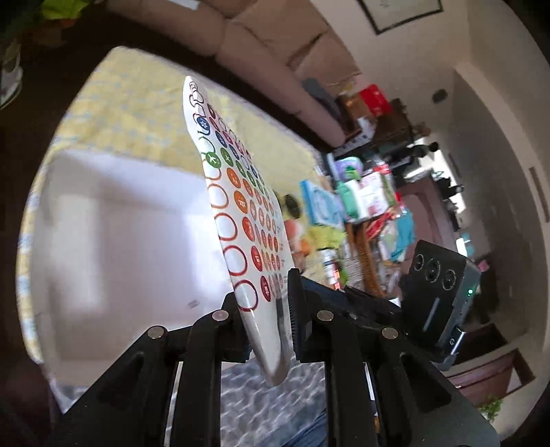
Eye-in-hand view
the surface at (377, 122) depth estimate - 7.2 ft
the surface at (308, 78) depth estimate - 4.4 ft
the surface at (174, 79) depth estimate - 1.1 ft
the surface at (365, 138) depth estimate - 6.8 ft
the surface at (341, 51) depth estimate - 4.0 ft
